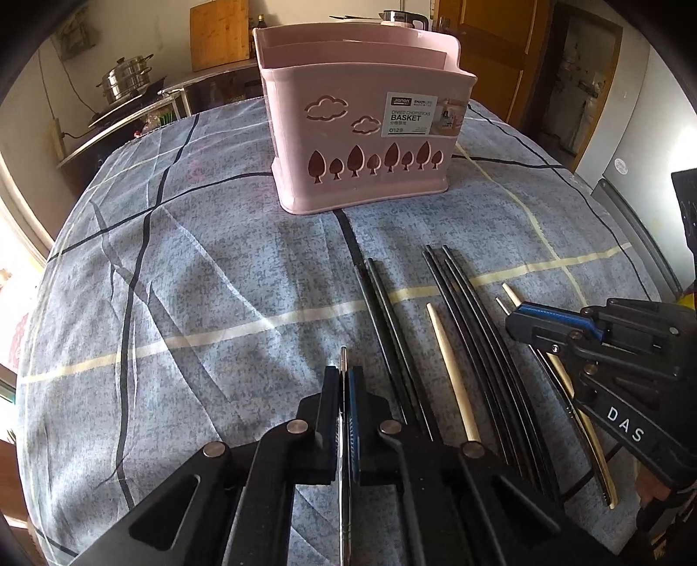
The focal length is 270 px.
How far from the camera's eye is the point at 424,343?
0.137m

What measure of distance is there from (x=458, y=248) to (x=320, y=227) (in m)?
0.097

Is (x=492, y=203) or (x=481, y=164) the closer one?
(x=492, y=203)

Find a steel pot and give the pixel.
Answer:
[126, 81]

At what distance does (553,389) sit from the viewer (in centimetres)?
12.1

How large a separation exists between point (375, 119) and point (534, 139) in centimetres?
339.6

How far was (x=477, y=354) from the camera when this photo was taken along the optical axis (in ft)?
0.440

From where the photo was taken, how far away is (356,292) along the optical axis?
153 mm

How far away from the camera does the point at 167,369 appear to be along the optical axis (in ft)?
0.408

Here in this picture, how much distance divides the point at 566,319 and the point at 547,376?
0.041 m

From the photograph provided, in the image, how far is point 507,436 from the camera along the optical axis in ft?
0.362

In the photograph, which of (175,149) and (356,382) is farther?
(175,149)

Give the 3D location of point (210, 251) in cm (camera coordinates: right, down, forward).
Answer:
(-9.3, -3.7, 16.5)

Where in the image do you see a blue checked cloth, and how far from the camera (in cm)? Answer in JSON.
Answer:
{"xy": [196, 283], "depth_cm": 15.3}

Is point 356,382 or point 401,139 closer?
point 356,382

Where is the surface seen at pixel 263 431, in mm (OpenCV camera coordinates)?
(-39, 60, 113)

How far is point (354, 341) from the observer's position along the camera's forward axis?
13.7 centimetres

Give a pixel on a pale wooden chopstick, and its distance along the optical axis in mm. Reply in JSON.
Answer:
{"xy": [451, 370], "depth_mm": 128}

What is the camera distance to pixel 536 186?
22.7 centimetres

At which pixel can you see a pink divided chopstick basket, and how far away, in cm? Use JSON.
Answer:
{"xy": [357, 144], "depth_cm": 15.6}

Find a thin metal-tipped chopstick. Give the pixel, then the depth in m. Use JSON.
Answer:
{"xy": [344, 355], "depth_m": 0.131}

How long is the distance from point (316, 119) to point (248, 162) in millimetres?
127
